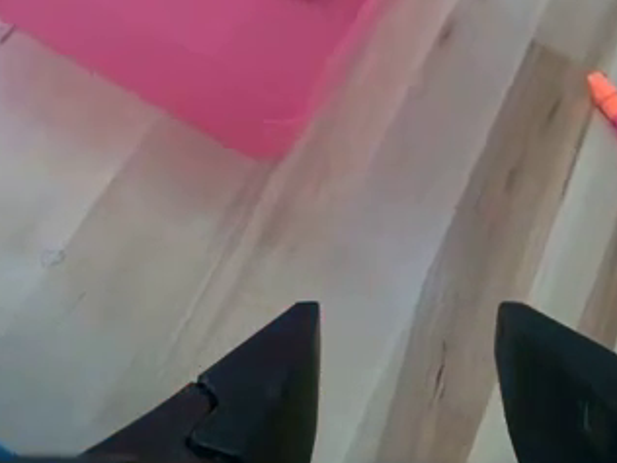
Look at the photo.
Input: am i right that the point at (157, 438) is further from camera than the point at (215, 194)
Reply YES or NO.
Output: NO
Input: am i right that the point at (371, 444) is further from camera than the point at (295, 106)
Reply YES or NO.
Output: NO
Input: am i right that the point at (157, 270) is further from camera than the point at (467, 112)
Reply YES or NO.
Output: NO
Input: The point at (467, 112) is how far from the point at (295, 106) (metres)? Use a full sentence.
Output: The point at (295, 106) and the point at (467, 112) sit about 0.082 m from each other.
Input: Can you estimate how far the point at (215, 194) is from the point at (157, 270) (metres)? Use a full sentence.
Output: From the point at (157, 270) to the point at (215, 194) it is 0.040 m.
